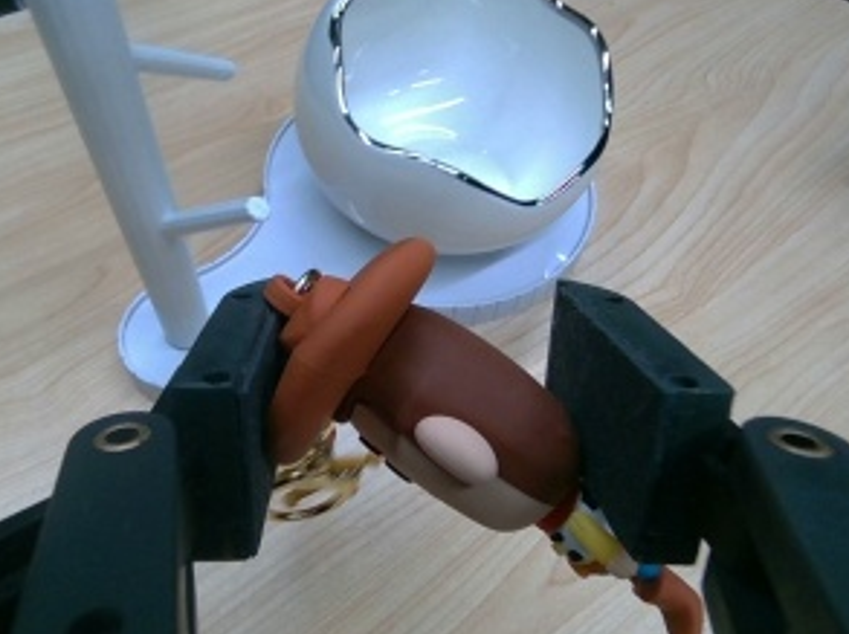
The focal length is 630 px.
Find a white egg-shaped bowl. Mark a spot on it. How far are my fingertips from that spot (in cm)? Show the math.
Where the fingertips would meet: at (416, 328), depth ≈ 11.2 cm
White egg-shaped bowl: at (456, 70), depth ≈ 30.7 cm
Forward = object depth − fingertip depth = 30.7 − 11.2 = 19.5 cm
Right of the fingertips ≈ 3.8 cm
Down from the fingertips ≈ -11.5 cm
Straight-line distance = √(forward² + right² + down²) = √(19.5² + 3.8² + (-11.5)²) = 23.0 cm
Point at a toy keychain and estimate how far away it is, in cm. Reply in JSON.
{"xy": [392, 372], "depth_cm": 8.9}
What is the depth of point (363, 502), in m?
0.237
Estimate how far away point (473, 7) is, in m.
0.289
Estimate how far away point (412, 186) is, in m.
0.225
